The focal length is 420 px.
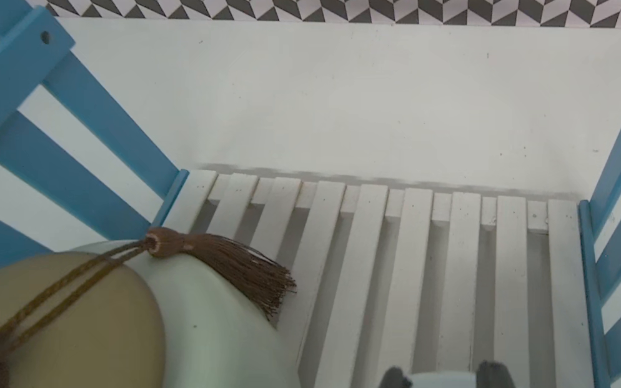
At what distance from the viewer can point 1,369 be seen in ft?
0.520

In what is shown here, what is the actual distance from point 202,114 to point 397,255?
0.203 metres

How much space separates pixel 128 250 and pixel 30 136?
0.085 metres

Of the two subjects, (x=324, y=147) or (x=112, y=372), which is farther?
(x=324, y=147)

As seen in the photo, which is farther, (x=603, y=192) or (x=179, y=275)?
(x=603, y=192)

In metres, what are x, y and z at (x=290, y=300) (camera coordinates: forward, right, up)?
(0.276, -0.008, -0.060)

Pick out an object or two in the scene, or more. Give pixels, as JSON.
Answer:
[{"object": "brown tassel", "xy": [243, 269]}]

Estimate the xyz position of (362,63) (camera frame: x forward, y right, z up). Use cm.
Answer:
(37.5, 4.9, 11.2)

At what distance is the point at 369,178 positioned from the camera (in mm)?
310

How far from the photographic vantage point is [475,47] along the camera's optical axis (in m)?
0.357

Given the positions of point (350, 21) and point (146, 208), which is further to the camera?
point (350, 21)

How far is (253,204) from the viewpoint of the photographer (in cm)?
31.3

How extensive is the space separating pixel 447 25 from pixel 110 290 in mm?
348

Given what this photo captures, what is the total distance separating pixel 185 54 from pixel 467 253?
310 millimetres

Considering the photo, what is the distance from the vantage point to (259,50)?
16.00 inches

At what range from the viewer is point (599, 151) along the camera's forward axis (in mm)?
277

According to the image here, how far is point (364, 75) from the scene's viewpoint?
365 mm

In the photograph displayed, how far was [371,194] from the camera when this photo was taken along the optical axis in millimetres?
298
